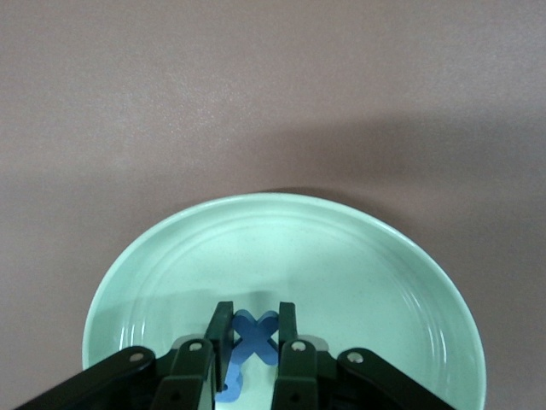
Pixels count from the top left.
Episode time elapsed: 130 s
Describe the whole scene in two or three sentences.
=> A black two-fingered gripper reaches in from the bottom of the view, with a blue X-shaped piece between its fingertips. Beneath it is a round, pale green plate resting on a plain brownish-grey surface. Nothing else is on the visible part of the surface.
how about the green plate at [153, 256], is it farther than 11 cm from the camera
=> yes
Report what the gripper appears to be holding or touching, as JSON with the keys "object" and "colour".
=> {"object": "X-shaped piece", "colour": "blue"}
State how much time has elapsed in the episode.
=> 130 seconds
How far back from the lens is the point at [380, 127]?
=> 15.8 cm
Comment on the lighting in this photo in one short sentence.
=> The lighting is soft and somewhat dim, with a blurry shadow falling across the surface.
The point at [296, 30] or the point at [90, 207], which one's closer?
=> the point at [296, 30]
Guess how far the point at [513, 257] is from the lens.
=> 16.6 cm
